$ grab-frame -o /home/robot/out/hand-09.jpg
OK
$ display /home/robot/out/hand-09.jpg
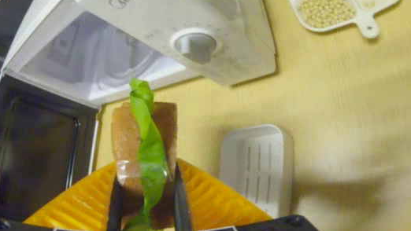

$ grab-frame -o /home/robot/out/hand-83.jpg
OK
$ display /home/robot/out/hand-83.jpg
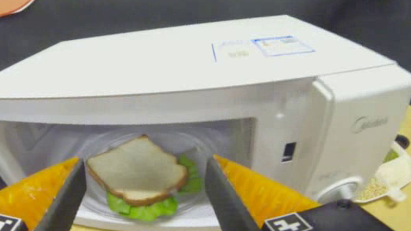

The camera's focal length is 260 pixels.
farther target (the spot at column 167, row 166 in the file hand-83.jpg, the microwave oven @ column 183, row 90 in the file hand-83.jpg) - The spot at column 167, row 166 in the file hand-83.jpg
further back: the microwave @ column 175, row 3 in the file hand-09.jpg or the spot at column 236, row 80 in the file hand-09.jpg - The spot at column 236, row 80 in the file hand-09.jpg
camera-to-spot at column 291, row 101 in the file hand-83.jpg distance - 176mm
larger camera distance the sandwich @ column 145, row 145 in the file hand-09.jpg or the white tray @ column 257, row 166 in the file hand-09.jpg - The white tray
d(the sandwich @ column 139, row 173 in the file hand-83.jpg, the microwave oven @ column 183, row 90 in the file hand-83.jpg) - 209mm
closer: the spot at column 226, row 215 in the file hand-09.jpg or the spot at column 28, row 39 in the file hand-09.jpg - The spot at column 226, row 215 in the file hand-09.jpg
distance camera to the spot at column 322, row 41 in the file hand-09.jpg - 287mm
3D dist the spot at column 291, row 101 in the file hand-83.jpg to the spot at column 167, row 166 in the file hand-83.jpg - 216mm
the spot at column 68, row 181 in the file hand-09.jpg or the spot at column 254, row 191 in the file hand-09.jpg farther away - The spot at column 68, row 181 in the file hand-09.jpg
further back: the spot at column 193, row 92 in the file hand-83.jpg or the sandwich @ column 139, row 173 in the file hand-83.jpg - The sandwich @ column 139, row 173 in the file hand-83.jpg
